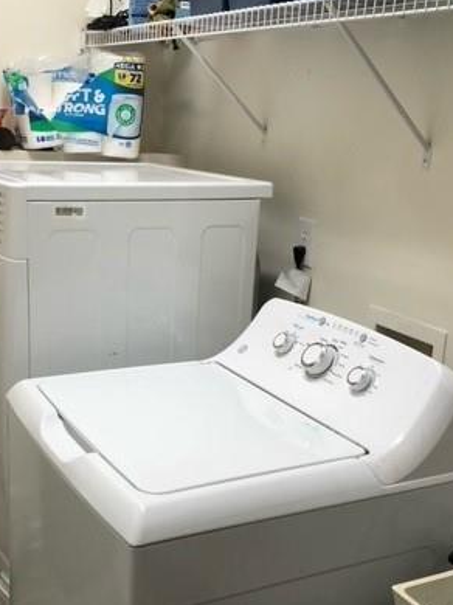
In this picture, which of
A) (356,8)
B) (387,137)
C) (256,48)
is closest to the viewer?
(356,8)

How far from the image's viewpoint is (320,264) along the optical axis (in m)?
1.98

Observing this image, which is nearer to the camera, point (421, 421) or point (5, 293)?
point (421, 421)

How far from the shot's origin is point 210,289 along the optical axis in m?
1.87

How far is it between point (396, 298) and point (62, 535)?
0.89 metres

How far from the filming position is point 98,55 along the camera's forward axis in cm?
230

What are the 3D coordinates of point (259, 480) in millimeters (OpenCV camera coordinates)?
(47, 250, 1127)

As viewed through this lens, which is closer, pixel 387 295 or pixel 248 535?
pixel 248 535

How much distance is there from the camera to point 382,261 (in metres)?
1.79

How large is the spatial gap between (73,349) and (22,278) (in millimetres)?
192

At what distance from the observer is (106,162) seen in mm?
2330

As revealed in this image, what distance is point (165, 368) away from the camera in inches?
62.7

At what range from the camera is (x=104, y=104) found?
226 centimetres

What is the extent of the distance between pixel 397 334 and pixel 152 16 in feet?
3.55

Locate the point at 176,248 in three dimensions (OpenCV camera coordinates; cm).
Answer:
(-11, -12, 180)

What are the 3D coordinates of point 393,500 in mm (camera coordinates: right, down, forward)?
(257, 305, 1244)

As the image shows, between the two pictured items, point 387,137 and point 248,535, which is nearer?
point 248,535

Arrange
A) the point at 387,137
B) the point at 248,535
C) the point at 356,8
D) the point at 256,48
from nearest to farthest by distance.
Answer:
the point at 248,535 → the point at 356,8 → the point at 387,137 → the point at 256,48

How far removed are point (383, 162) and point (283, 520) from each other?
916 mm

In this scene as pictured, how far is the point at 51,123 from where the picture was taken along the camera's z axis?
87.5 inches

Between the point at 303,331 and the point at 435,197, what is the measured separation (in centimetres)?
38

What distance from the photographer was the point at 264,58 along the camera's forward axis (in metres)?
2.15

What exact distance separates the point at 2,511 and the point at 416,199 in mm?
1101
